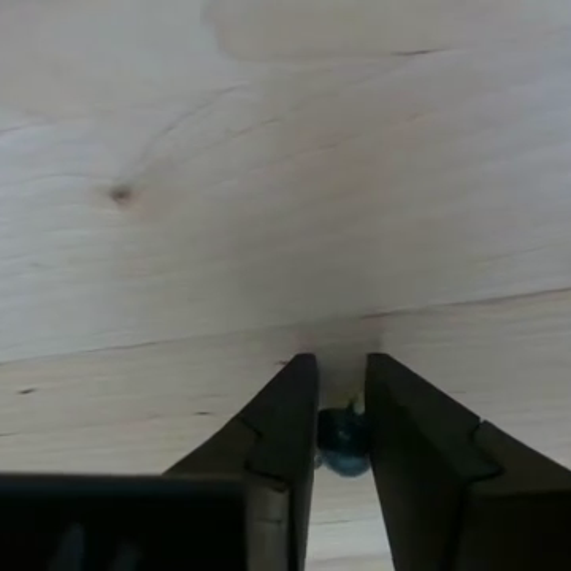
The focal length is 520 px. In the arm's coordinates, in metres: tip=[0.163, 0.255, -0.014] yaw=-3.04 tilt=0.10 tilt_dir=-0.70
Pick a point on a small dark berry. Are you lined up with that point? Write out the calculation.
Small dark berry: at (340, 440)
Where the gripper would land: (340, 380)
Offset right in the image ~ 0.000 m
Offset up in the image ~ -0.007 m
Image right, in the arm's axes = (cos(yaw), sin(yaw)) = (cos(-3.04), sin(-3.04)) = (-0.995, -0.101)
Image up, in the arm's axes = (-sin(yaw), cos(yaw)) = (0.101, -0.995)
Move = offset right * image right + offset up * image up = 0.000 * (-0.995, -0.101) + (-0.007) * (0.101, -0.995) = (-0.001, 0.007) m
New position = tip + move = (0.163, 0.255) + (-0.001, 0.007) = (0.162, 0.262) m
Distance to move = sqrt((-0.001)**2 + 0.007**2) = 0.007 m
Lined up (within 0.02 m)? 0.007 < 0.02, so yes
